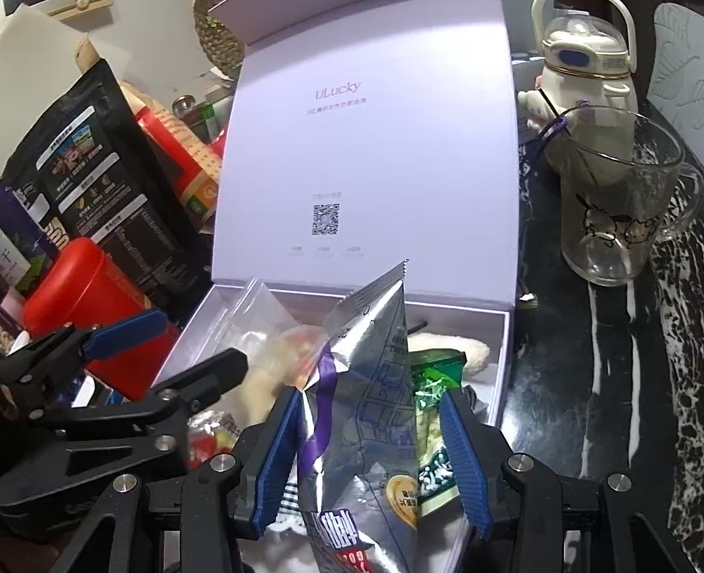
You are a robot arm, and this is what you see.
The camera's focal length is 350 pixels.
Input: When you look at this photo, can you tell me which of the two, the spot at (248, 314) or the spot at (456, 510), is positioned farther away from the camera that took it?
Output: the spot at (248, 314)
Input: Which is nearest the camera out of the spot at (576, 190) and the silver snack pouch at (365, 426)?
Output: the silver snack pouch at (365, 426)
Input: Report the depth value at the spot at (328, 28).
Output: 0.212 metres
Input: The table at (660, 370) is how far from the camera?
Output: 0.150 metres
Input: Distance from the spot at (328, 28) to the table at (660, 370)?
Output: 0.337 metres
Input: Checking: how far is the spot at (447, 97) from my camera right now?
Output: 0.170 metres
